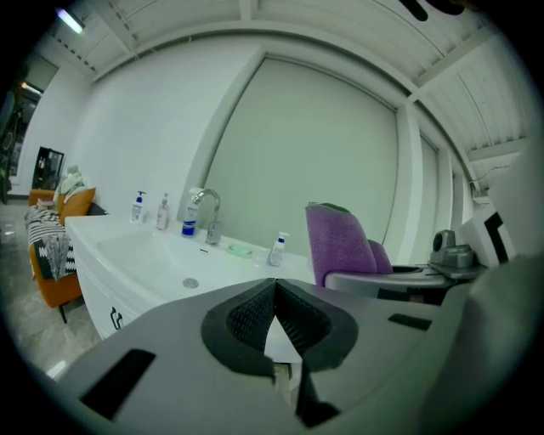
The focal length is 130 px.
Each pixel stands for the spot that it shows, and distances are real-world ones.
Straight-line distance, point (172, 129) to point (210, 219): 66.8 centimeters.
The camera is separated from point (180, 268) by 48.3 centimeters.
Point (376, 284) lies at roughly 7.4 centimeters from the camera.
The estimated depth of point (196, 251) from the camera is 52.8 centimeters.
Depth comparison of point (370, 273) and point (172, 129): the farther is point (172, 129).
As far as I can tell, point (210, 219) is 79.6 centimeters from the camera.
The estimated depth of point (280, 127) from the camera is 83.7 centimeters.
